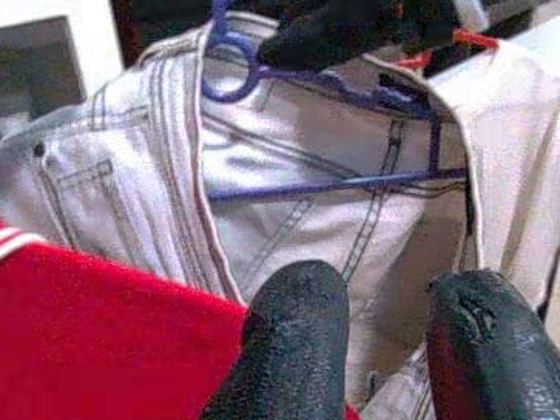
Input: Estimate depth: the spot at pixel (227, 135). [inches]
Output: 13.4
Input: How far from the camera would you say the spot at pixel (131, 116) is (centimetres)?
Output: 31.5
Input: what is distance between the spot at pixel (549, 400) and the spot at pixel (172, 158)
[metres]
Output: 0.262
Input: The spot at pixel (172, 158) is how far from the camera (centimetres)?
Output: 30.7
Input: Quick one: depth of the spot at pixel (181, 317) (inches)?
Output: 9.0
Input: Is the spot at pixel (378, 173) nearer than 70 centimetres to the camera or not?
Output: yes
